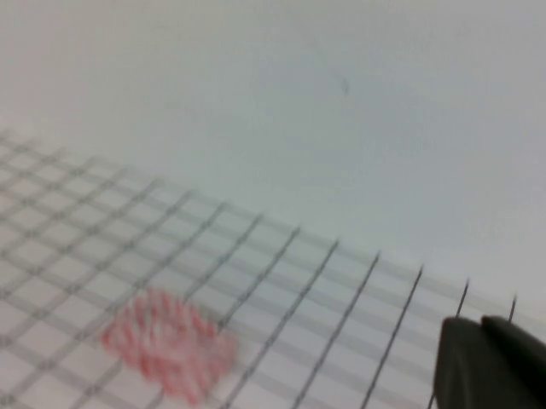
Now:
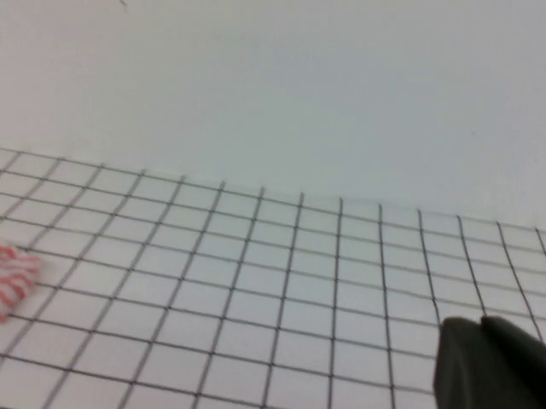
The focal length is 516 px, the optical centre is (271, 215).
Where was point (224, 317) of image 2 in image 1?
out of view
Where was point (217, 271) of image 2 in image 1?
[409, 384]
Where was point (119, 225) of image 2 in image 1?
[308, 306]
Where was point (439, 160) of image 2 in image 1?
out of view
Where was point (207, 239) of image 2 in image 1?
[398, 340]
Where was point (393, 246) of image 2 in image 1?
out of view
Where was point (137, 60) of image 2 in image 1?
[350, 139]
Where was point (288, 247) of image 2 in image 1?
hidden
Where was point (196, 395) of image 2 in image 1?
out of view
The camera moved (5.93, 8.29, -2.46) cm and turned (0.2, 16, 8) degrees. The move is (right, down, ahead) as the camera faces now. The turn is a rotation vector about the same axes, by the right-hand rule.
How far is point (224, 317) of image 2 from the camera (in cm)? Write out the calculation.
Match in image 1: out of view, so can't triangulate
Depth ~ 43.4 cm
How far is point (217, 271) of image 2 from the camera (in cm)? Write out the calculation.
Match in image 1: (409, 384)
Lens distortion: small
Corrected for the turn = (409, 384) rotated by (-0.2, -16, -8) degrees = (283, 369)
Disparity in y = 369 - 271 = 98 px
Pixels from centre = 369 - 215 = 154 px
Depth = (focal length * move down - pixels from centre * move ahead) / disparity = (516 * 8.29 - 154 * (-2.46)) / 98 = (4277.64 - (-378.84)) / 98 = 4656.48 / 98 = 47.5 cm
